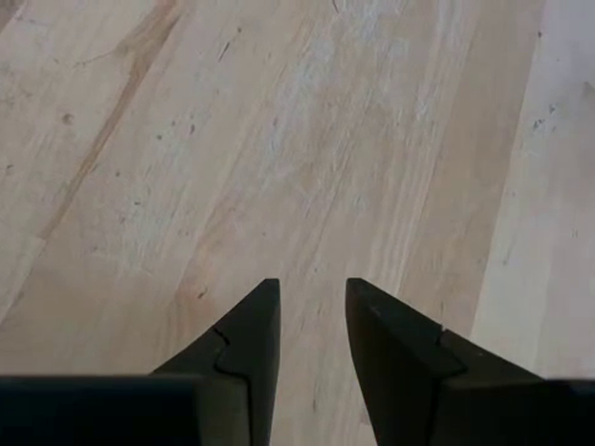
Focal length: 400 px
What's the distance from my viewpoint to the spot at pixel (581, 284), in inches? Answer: 9.6in
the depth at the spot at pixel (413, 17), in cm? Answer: 21.9cm
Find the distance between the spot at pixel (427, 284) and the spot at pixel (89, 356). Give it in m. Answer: 0.147m
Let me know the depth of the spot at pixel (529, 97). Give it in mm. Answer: 251mm
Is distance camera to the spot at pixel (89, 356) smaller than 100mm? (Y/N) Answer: N
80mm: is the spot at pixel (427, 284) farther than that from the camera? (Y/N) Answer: Y
